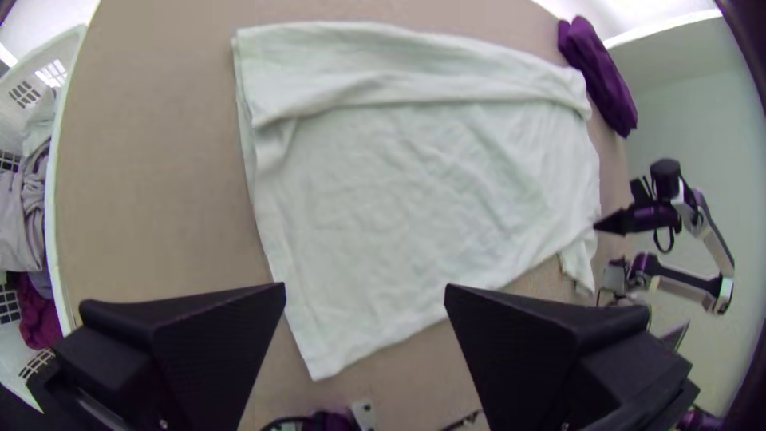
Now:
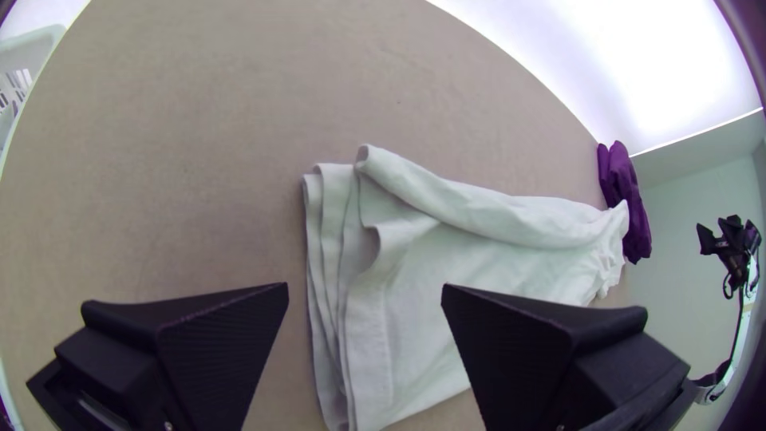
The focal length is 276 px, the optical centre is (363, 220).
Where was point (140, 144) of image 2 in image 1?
[155, 51]
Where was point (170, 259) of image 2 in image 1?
[171, 90]
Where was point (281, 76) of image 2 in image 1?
[223, 3]
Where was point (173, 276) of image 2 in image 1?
[172, 97]
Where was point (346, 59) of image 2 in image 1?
out of view
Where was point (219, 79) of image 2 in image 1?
[190, 14]
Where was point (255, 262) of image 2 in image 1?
[211, 81]
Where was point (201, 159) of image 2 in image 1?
[185, 48]
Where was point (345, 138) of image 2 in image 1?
[259, 21]
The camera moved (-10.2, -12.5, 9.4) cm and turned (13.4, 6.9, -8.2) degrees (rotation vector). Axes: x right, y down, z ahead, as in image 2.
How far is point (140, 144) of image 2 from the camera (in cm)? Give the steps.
Same point in image 1: (155, 51)
Lens distortion: too large to triangulate
Estimated depth ≈ 10.5 cm
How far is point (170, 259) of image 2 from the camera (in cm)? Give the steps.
Same point in image 1: (171, 90)
Lens distortion: too large to triangulate
Estimated depth ≈ 10.7 cm
